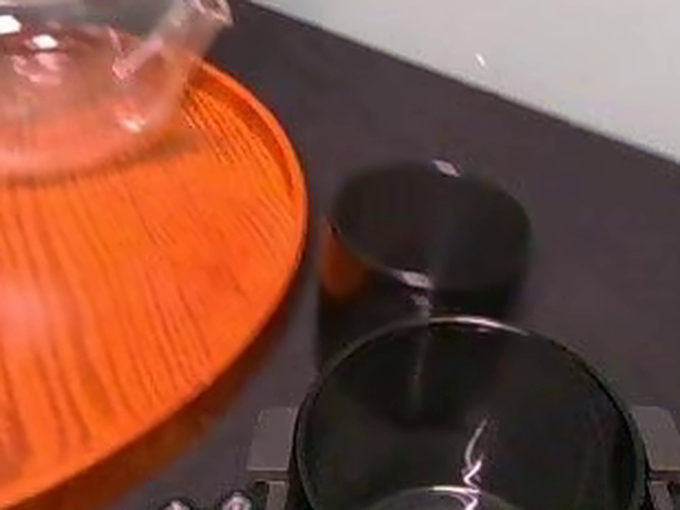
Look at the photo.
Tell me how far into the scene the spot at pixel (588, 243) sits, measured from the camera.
15 in

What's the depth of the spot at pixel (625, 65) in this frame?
17 in

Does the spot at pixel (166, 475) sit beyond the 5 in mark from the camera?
yes

